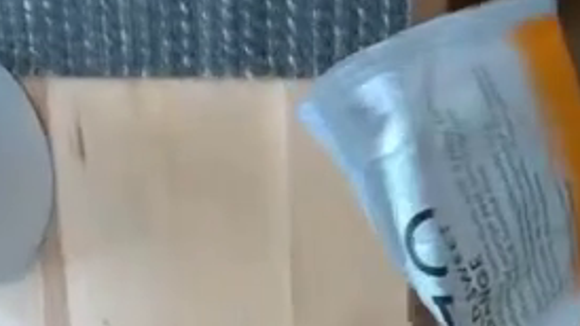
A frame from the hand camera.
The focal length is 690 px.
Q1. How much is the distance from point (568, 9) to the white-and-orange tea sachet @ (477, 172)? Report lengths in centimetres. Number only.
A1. 8.0

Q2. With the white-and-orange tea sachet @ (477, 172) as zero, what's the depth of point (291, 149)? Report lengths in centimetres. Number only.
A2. 10.2

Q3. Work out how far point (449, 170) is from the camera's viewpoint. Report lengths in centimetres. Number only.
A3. 11.0

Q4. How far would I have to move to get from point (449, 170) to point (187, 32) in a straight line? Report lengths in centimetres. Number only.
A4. 13.4

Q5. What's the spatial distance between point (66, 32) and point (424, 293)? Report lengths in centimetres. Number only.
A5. 17.8

